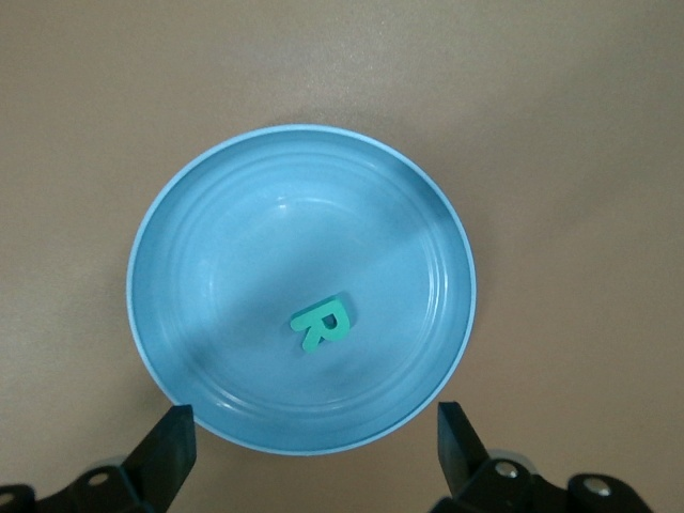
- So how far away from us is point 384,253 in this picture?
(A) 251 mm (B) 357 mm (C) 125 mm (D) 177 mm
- (A) 251 mm
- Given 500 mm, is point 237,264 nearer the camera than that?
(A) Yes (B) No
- (A) Yes
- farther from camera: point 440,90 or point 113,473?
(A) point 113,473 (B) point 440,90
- (B) point 440,90
